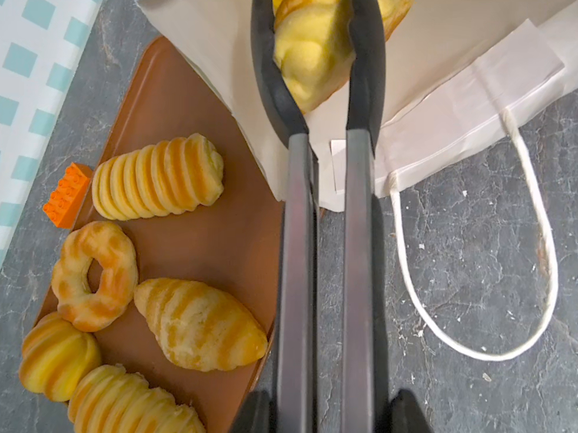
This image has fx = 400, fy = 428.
Q: Where should a highlight box go to cover the bun, right or left?
A: left
Q: Sweeping across the image from its left edge, which of the doughnut or the croissant would the gripper draw level with first?
A: the doughnut
Q: If the photo is cropped starting at the lower edge, would the doughnut be removed before the bun?
A: no
Q: Would choosing the croissant be an error if the request was for whichever of the croissant and the small orange brick at 68,193 is further left in the image?
A: yes
